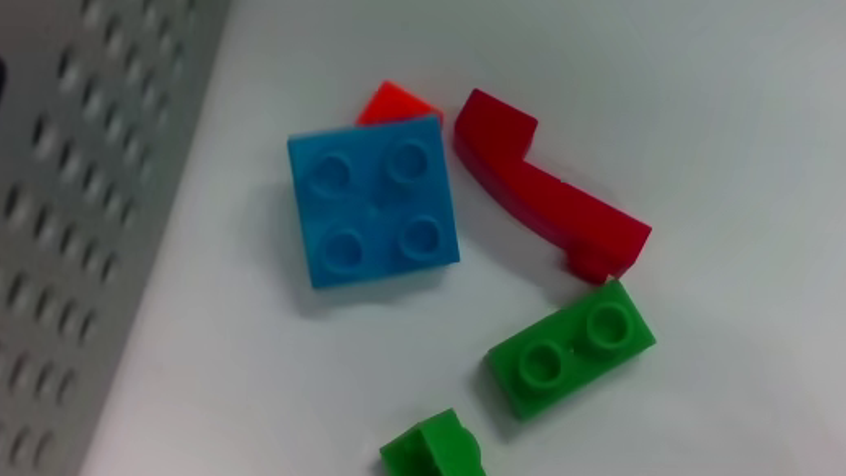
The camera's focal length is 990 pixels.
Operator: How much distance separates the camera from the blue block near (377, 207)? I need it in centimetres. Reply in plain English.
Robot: The camera sees the blue block near (377, 207) at a depth of 19.8 centimetres.
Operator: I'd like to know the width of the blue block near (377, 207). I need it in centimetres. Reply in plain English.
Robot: The blue block near (377, 207) has a width of 3.0 centimetres.
